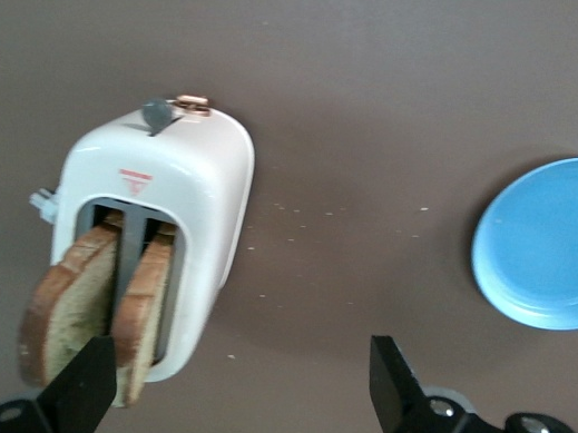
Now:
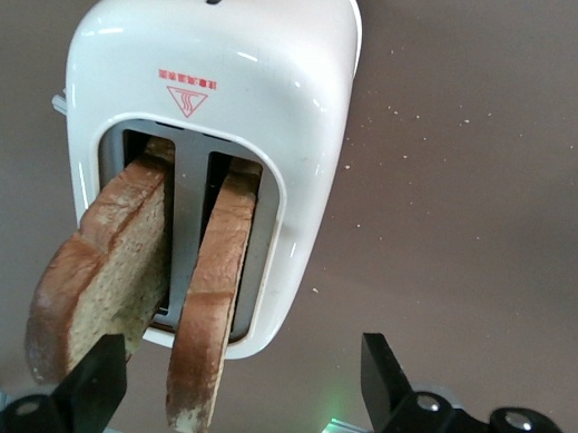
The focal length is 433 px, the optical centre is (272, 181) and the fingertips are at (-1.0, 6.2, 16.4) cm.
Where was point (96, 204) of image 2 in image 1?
[73, 246]
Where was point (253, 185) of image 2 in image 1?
[171, 240]
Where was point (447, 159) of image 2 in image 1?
[319, 241]
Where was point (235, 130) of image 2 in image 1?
[161, 204]
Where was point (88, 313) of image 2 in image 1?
[61, 310]
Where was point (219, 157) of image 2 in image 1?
[151, 222]
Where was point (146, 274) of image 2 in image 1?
[98, 302]
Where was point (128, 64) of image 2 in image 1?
[101, 166]
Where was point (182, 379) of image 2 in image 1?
[118, 343]
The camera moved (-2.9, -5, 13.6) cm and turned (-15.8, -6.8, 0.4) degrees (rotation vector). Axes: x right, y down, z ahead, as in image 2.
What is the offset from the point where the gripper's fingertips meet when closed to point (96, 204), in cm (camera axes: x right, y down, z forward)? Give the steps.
Same point in image 1: (73, 246)
Lens distortion: small
With the camera's turn undone = (73, 246) rotated by (15.8, 6.8, -0.4) degrees = (133, 127)
Shift in y = 127 - 204 = -77 px
Pixels from centre = 127 - 181 = -54 px
Depth = (focal length * move down - pixels from centre * move ahead) / shift = (433 * (-5) - (-54) * 13.6) / (-77) = (-2165 - (-734.4)) / (-77) = -1430.6 / (-77) = 18.6 cm
Right of the camera = (x - centre x) * depth / focal length = (96 - 272) * 18.6 / 433 = -7.6 cm
Down from the camera = (y - centre y) * depth / focal length = (204 - 181) * 18.6 / 433 = 1.0 cm
From the fingertips = (right, down, depth) - fingertips = (-7.6, 1.0, 18.6) - (-1.0, 6.2, 16.4) = (-6.6, -5.2, 2.2) cm
If I closed now, would that point be between the fingertips? no
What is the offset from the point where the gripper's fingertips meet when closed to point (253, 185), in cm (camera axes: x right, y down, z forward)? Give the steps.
Same point in image 1: (171, 240)
Lens distortion: small
With the camera's turn undone = (171, 240) rotated by (15.8, 6.8, -0.4) degrees = (224, 120)
Shift in y = 120 - 185 = -65 px
Pixels from centre = 120 - 181 = -61 px
Depth = (focal length * move down - pixels from centre * move ahead) / shift = (433 * (-5) - (-61) * 13.6) / (-65) = (-2165 - (-829.6)) / (-65) = -1335.4 / (-65) = 20.5 cm
Right of the camera = (x - centre x) * depth / focal length = (253 - 272) * 20.5 / 433 = -0.9 cm
Down from the camera = (y - centre y) * depth / focal length = (185 - 181) * 20.5 / 433 = 0.2 cm
From the fingertips = (right, down, depth) - fingertips = (-0.9, 0.2, 20.5) - (-1.0, 6.2, 16.4) = (0.1, -6.0, 4.1) cm
If I closed now, would that point be between the fingertips? no
